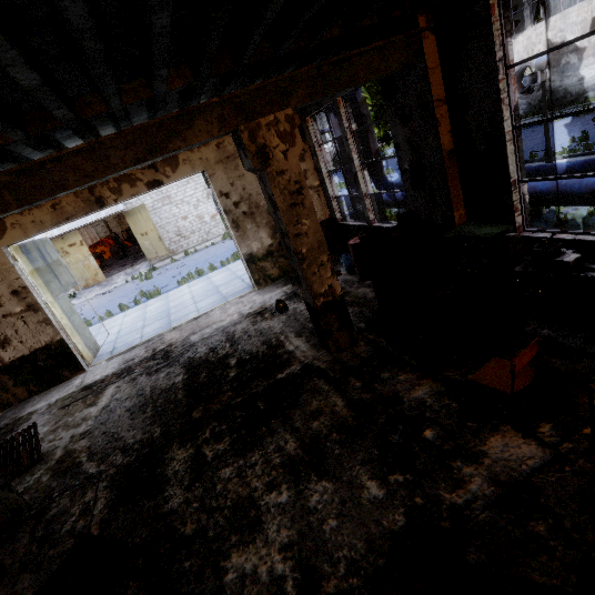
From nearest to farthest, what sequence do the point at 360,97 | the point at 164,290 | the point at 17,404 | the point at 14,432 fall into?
1. the point at 14,432
2. the point at 17,404
3. the point at 360,97
4. the point at 164,290

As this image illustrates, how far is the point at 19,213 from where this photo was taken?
885cm

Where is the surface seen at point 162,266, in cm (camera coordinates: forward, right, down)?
(2455, -941, -208)

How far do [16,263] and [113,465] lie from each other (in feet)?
22.1

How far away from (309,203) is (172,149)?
80.9 inches

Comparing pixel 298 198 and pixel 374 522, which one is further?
pixel 298 198

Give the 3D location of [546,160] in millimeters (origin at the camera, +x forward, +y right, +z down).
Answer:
(9677, 6586, -3619)

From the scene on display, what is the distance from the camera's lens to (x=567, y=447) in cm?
341

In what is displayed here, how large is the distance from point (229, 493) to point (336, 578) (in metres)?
1.74

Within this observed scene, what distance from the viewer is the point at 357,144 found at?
9.08 m

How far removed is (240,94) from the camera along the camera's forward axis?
15.8 ft

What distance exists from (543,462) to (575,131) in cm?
1928

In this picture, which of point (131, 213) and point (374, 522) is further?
point (131, 213)

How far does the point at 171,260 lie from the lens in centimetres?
2444

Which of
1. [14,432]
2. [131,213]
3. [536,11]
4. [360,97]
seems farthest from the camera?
[536,11]

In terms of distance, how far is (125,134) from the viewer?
14.6 ft

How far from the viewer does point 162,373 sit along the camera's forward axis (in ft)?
27.0

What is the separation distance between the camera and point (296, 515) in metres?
3.72

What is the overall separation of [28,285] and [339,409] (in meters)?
9.02

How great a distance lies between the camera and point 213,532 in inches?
152

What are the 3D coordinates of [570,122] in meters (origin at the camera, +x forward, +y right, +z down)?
(19.27, 14.28, -9.15)

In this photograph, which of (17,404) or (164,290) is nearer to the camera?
(17,404)

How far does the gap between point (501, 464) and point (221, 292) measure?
11034 millimetres
